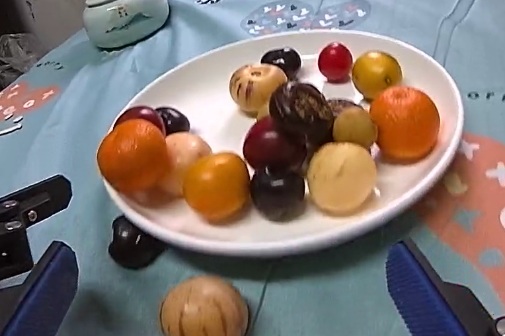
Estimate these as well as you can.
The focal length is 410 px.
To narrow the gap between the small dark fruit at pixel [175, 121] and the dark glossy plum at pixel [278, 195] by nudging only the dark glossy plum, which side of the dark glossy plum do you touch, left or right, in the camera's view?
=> right
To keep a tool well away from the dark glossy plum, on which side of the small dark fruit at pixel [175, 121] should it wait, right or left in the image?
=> left
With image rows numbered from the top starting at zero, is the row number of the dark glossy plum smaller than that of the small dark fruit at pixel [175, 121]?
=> no
